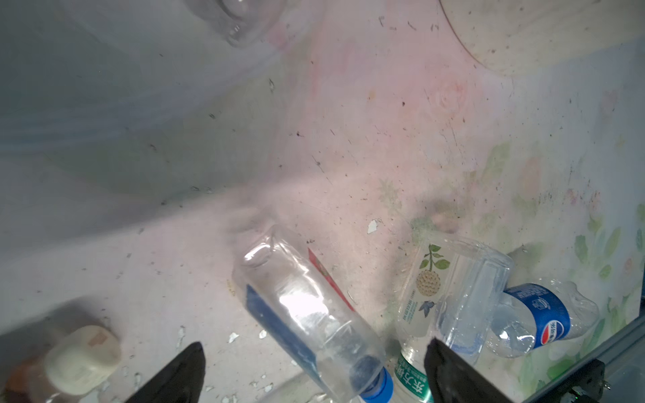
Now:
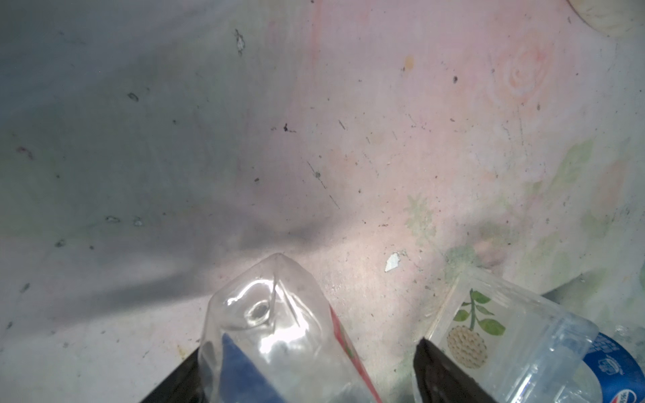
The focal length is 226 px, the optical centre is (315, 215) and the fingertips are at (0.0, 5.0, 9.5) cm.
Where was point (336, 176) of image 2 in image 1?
[330, 164]
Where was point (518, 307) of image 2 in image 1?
[457, 246]
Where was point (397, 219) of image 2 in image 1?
[373, 195]
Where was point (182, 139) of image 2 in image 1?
[237, 140]
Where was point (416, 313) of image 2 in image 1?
[393, 268]
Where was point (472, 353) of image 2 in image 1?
[431, 285]
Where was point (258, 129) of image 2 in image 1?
[281, 135]
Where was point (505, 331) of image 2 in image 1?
[450, 264]
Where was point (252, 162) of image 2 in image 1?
[277, 155]
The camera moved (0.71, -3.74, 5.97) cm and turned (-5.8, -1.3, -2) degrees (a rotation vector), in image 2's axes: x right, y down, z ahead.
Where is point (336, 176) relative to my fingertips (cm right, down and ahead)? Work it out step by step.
Same point in image 1: (330, 164)
Lens distortion: small, but non-square pixels can throw off triangulation
Depth by eye ≈ 12.0 cm
Right of the camera ≈ 1.1 cm
Down from the camera ≈ -1.9 cm
From the fingertips = (right, down, depth) - fingertips = (1.1, -1.9, 12.0) - (0.0, 5.0, 9.5) = (1.1, -6.9, 2.5) cm
Is that point where the fingertips would close? no
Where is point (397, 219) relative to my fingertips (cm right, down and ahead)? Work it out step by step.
Same point in image 1: (373, 195)
Lens distortion: small
Corrected for the turn = (373, 195) rotated by (5.8, 1.3, 2) degrees = (380, 174)
Disparity in y = 174 - 219 = -45 px
Pixels from centre = 174 - 215 = -41 px
Depth = (focal length * move down - pixels from centre * move ahead) / disparity = (226 * (-3.74) - (-41) * 5.97) / (-45) = (-845.24 - (-244.77)) / (-45) = -600.47 / (-45) = 13.3 cm
Right of the camera = (x - centre x) * depth / focal length = (397 - 315) * 13.3 / 226 = 4.8 cm
Down from the camera = (y - centre y) * depth / focal length = (219 - 215) * 13.3 / 226 = 0.2 cm
From the fingertips = (right, down, depth) - fingertips = (4.8, 0.2, 13.3) - (0.0, 5.0, 9.5) = (4.8, -4.8, 3.8) cm
Is that point where the fingertips would close? no
